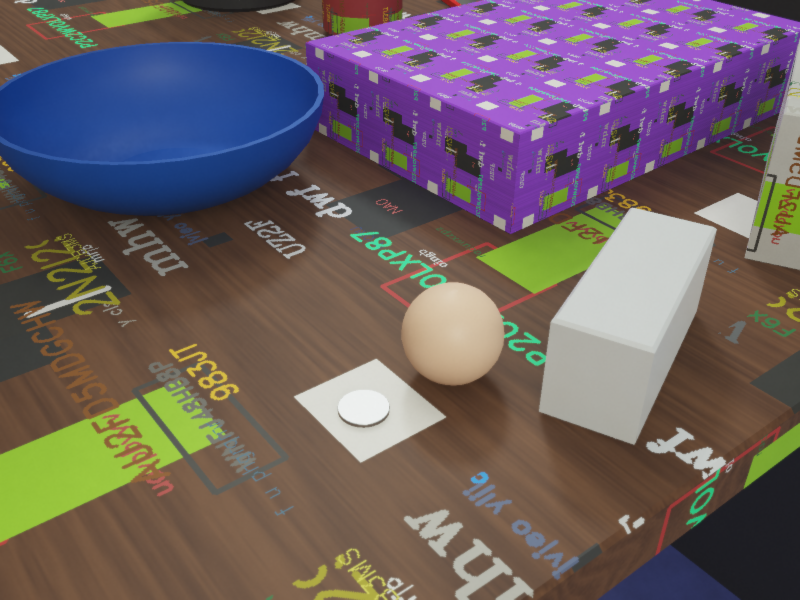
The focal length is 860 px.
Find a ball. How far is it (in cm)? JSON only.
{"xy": [452, 333], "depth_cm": 31.6}
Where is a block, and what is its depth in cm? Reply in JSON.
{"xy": [625, 324], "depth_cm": 30.0}
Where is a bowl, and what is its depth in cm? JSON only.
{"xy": [158, 124], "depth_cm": 52.7}
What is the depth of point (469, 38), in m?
0.528
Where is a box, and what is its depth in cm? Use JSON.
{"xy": [548, 94], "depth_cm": 45.1}
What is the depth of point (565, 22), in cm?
55.7
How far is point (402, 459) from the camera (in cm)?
30.7
